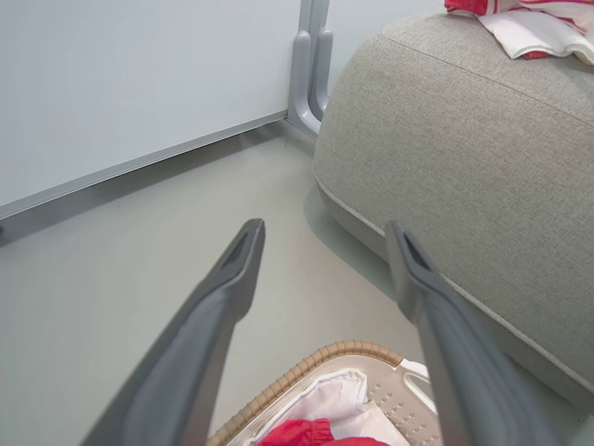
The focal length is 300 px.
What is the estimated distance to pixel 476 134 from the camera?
0.873ft

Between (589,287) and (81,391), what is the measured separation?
0.520 metres

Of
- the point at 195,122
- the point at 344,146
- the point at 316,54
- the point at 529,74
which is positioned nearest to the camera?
the point at 529,74

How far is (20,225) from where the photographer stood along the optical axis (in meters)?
0.469

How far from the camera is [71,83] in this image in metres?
0.368

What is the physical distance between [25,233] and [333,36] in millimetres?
660

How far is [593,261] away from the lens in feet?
0.775

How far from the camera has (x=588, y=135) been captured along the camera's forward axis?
223 mm

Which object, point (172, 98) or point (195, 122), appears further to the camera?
point (195, 122)

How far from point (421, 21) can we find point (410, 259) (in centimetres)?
35.4

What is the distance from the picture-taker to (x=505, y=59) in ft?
0.869

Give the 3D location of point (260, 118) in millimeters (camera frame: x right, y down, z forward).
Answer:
(-74, -219, 626)

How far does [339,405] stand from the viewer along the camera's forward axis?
0.899 ft

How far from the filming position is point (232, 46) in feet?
1.596

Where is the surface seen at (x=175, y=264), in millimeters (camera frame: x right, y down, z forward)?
(-179, 60, 458)

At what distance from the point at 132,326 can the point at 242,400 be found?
0.166 metres

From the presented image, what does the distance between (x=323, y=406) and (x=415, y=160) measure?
0.847 feet

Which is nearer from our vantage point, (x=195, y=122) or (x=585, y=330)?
(x=585, y=330)

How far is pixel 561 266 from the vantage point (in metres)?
0.255

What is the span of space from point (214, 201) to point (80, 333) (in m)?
0.274

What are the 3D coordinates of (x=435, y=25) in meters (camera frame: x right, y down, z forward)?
(0.153, -0.219, 0.310)

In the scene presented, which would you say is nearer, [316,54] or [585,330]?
[585,330]

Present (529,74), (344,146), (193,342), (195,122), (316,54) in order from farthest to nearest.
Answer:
(316,54), (195,122), (344,146), (529,74), (193,342)
